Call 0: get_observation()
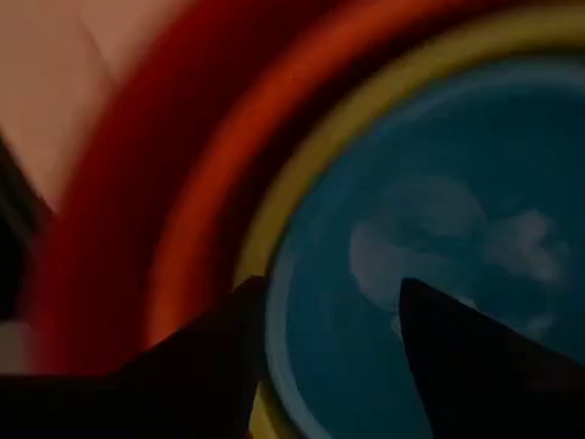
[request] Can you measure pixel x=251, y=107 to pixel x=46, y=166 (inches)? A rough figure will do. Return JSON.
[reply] {"estimate_in": 6}
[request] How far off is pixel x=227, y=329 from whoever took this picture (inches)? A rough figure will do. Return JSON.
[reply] {"estimate_in": 3}
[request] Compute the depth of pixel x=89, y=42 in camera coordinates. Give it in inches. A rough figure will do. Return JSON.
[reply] {"estimate_in": 7}
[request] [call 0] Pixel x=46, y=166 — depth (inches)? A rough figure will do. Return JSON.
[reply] {"estimate_in": 7}
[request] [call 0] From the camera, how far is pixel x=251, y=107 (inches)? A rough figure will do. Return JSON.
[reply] {"estimate_in": 4}
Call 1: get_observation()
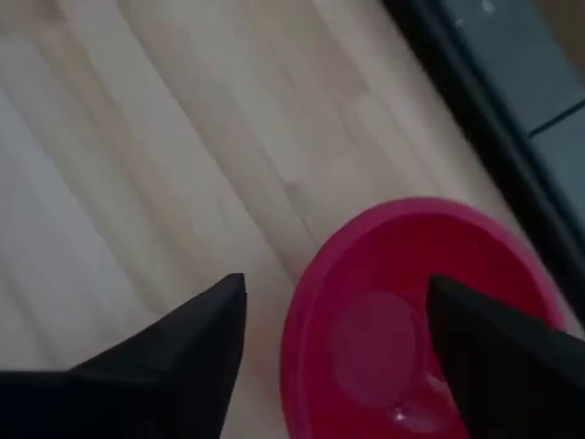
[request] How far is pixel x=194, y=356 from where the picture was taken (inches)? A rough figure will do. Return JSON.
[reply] {"estimate_in": 3}
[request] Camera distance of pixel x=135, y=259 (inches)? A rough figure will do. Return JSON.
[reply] {"estimate_in": 7}
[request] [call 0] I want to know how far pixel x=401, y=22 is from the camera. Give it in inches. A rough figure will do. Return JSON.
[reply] {"estimate_in": 4}
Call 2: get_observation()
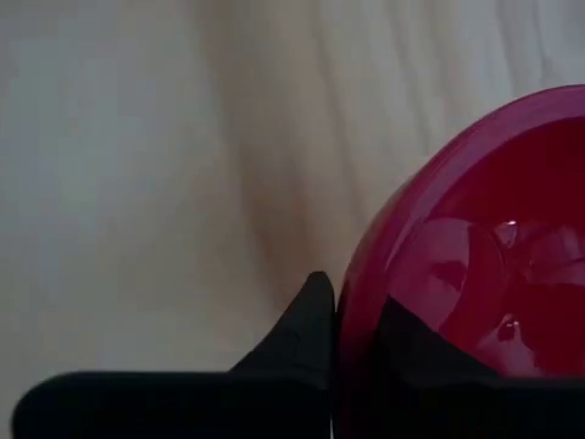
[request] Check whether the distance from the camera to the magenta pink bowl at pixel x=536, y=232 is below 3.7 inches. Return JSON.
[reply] {"estimate": false}
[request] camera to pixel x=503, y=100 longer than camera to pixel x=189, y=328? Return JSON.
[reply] {"estimate": true}
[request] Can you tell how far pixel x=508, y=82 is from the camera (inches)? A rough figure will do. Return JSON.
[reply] {"estimate_in": 8}
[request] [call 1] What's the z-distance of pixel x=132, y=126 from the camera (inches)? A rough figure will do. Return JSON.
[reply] {"estimate_in": 7}
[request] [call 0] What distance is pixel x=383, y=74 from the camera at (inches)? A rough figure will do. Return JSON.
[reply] {"estimate_in": 4}
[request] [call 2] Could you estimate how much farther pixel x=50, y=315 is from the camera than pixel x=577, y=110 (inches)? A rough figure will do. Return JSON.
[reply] {"estimate_in": 2}
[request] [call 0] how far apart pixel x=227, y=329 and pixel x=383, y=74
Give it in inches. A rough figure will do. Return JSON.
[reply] {"estimate_in": 3}
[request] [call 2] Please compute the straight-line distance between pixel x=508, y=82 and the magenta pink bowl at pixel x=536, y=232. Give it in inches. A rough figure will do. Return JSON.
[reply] {"estimate_in": 4}
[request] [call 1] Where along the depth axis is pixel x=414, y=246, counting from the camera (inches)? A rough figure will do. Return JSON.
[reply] {"estimate_in": 7}
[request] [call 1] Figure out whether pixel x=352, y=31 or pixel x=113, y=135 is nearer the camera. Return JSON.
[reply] {"estimate": "pixel x=113, y=135"}
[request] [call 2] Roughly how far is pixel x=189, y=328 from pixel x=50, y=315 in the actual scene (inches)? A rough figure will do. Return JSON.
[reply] {"estimate_in": 2}
